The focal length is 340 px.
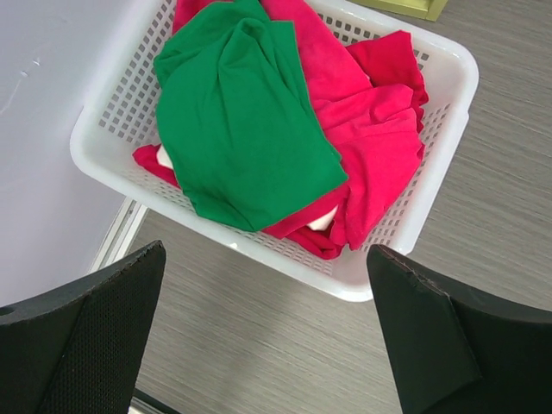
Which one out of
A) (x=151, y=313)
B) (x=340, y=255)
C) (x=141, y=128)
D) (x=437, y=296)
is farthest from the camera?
(x=141, y=128)

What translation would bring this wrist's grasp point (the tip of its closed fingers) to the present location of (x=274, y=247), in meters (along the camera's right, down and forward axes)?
(0.001, 0.019, 0.176)

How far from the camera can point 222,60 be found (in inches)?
12.43

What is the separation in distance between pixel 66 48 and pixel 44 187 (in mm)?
142

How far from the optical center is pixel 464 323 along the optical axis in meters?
0.078

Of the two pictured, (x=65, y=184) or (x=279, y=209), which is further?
(x=65, y=184)

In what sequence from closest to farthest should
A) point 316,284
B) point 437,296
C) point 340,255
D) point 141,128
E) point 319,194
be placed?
point 437,296, point 316,284, point 319,194, point 340,255, point 141,128

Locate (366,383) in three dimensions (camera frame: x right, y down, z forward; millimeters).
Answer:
(102, 199, 383)

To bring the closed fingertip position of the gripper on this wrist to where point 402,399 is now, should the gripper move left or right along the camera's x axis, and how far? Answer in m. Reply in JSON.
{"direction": "right", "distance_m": 0.046}

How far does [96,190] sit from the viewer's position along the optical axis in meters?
0.427

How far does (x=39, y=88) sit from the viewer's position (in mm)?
301

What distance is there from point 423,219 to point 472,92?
126mm

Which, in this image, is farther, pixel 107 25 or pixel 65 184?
pixel 65 184

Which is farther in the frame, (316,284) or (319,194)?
(319,194)

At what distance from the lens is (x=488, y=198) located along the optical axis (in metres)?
0.397

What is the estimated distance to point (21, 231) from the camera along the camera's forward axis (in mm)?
351

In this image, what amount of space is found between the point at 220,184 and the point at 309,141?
104mm

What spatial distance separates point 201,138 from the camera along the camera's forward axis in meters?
0.351

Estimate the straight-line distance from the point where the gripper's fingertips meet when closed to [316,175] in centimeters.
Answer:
17.5

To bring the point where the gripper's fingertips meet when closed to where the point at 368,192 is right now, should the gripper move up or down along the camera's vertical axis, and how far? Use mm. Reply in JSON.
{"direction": "up", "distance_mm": 34}

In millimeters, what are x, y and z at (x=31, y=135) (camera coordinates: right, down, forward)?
(-230, -69, 314)

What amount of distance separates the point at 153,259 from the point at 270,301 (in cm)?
28.6

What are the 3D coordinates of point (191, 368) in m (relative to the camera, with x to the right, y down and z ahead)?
(-0.102, 0.191, 0.401)

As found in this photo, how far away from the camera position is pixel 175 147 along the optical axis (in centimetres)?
37.2

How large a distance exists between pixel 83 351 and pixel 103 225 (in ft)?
1.405

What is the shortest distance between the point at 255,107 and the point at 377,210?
0.502ft

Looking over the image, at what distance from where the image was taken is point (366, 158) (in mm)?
319
